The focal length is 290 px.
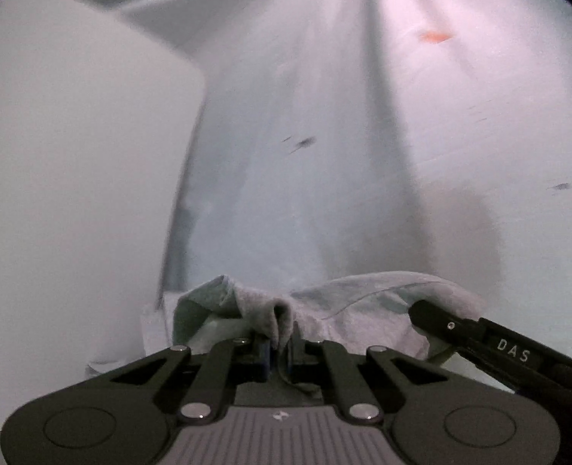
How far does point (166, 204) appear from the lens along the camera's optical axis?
56.6 centimetres

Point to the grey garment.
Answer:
(356, 303)

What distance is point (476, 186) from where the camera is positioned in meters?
0.403

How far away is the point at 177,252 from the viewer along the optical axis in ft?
2.007

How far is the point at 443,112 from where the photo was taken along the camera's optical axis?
16.69 inches

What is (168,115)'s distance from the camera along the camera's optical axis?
1.602 feet

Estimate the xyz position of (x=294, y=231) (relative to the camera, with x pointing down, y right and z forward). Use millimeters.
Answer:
(-3, 15, 529)

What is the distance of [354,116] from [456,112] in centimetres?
19.7

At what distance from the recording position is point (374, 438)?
0.146 feet

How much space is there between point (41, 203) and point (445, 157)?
0.649 meters

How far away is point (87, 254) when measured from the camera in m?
0.392

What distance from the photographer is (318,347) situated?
0.318 ft

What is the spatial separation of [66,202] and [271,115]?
1.367 ft

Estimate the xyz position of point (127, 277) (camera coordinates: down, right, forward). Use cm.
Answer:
(8.5, -31.6, 49.3)

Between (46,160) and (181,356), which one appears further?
(46,160)

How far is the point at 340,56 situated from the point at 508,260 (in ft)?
1.645

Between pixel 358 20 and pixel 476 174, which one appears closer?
pixel 476 174

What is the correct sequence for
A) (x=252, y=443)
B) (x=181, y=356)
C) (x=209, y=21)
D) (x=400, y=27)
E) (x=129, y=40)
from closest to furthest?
1. (x=252, y=443)
2. (x=181, y=356)
3. (x=129, y=40)
4. (x=400, y=27)
5. (x=209, y=21)
